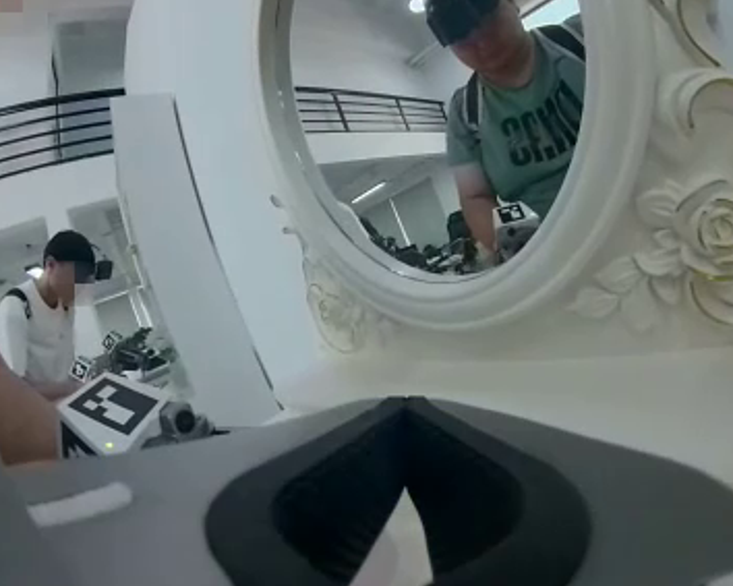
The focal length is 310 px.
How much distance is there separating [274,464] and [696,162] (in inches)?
10.82

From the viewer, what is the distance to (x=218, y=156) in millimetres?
788

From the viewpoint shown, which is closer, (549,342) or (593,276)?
(593,276)

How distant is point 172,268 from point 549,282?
116.9 cm

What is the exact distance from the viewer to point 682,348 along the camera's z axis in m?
0.178

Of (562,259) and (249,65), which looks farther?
(249,65)

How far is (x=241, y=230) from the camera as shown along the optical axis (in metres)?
0.811

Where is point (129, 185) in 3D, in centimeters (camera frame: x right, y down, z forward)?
(-87.0, -35.6, 97.0)

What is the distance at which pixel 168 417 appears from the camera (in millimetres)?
219

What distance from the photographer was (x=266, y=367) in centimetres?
117.7

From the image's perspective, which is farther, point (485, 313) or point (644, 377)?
point (485, 313)

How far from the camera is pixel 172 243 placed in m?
1.052

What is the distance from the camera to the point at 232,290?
1155mm

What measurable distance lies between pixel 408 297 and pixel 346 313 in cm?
15.3

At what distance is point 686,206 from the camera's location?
144 mm

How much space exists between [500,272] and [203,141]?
990 mm

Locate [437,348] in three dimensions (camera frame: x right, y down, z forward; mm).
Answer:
(88, 71, 387)
